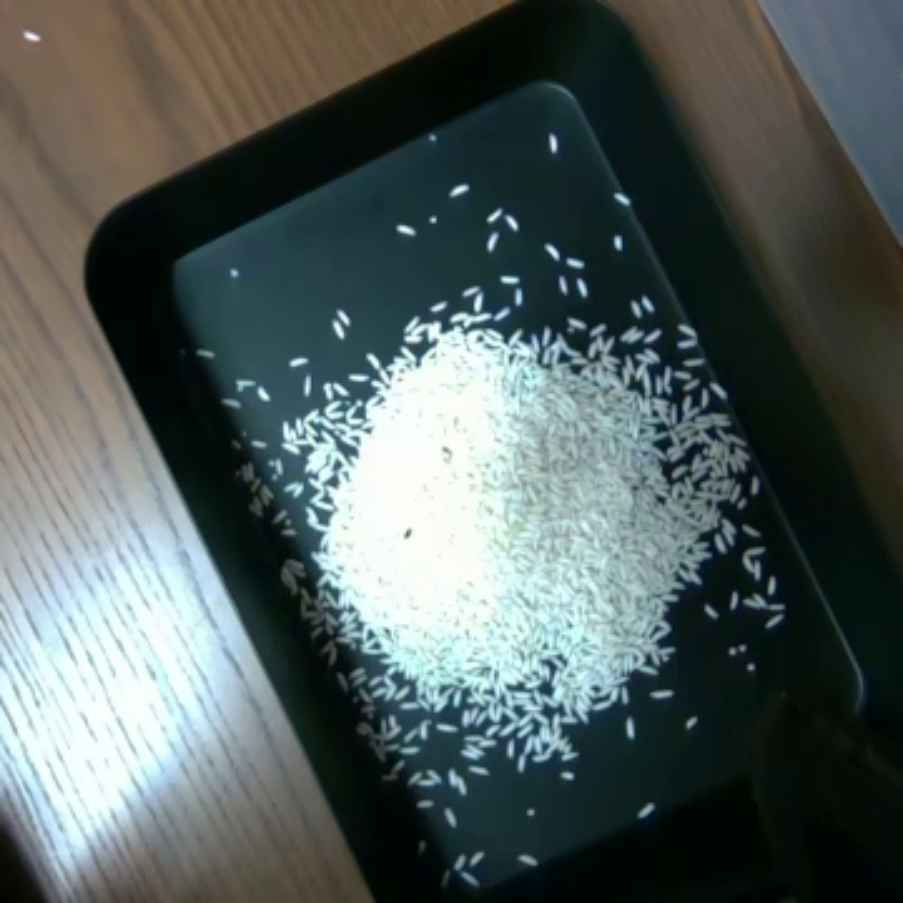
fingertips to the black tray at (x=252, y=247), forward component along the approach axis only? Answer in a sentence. The forward offset of the black tray from the gripper's fingertips along the approach axis is 21.9cm.
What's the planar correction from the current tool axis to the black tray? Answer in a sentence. The planar move that aligns the end effector with the black tray is 3.9cm left and 1.1cm up.
